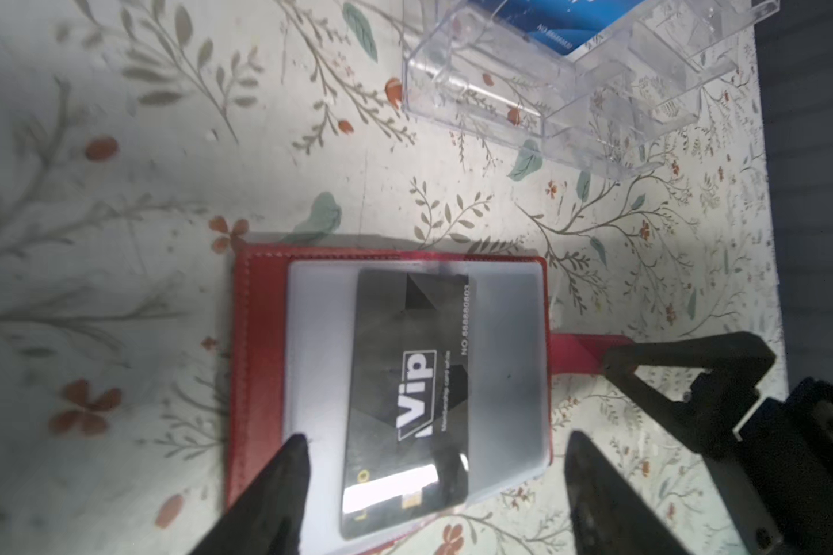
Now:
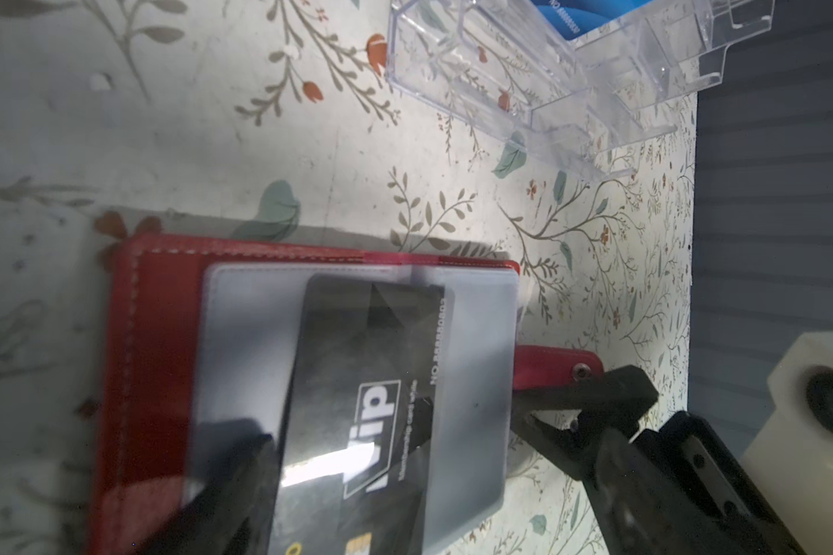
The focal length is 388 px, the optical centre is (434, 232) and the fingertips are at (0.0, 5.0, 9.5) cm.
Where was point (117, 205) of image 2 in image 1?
[222, 212]
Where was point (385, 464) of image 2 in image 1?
[429, 416]
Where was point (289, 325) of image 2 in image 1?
[347, 305]
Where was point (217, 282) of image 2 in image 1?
[295, 273]
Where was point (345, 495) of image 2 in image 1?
[399, 437]
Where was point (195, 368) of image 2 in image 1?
[286, 336]
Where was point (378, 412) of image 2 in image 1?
[420, 374]
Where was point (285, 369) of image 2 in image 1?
[347, 338]
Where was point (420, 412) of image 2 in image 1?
[455, 377]
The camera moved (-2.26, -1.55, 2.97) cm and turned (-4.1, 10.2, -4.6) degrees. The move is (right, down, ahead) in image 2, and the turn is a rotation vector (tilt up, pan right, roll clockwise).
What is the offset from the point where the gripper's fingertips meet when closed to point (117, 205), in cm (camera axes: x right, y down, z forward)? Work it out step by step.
Match in image 1: (222, 212)
Lens distortion: small
With the camera's turn undone = (222, 212) rotated by (4.1, -10.2, 4.6) degrees = (123, 157)
Parallax in y = 157 − 205 = -48 px
Pixels from centre = 157 − 232 = -75 px
Depth = (focal length × move down − pixels from centre × move ahead) ÷ parallax = (388 × (-1.55) − (-75) × 2.97) ÷ (-48) = (-601.4 − (-222.75)) ÷ (-48) = -378.65 ÷ (-48) = 7.9 cm
Right of the camera = (x − centre x) × depth ÷ focal length = (117 − 434) × 7.9 ÷ 388 = -6.5 cm
Down from the camera = (y − centre y) × depth ÷ focal length = (205 − 232) × 7.9 ÷ 388 = -0.5 cm
From the fingertips = (right, down, depth) − fingertips = (-6.5, -0.5, 7.9) − (0.0, 5.0, 9.5) = (-6.5, -5.5, -1.6) cm
Between the fingers? no
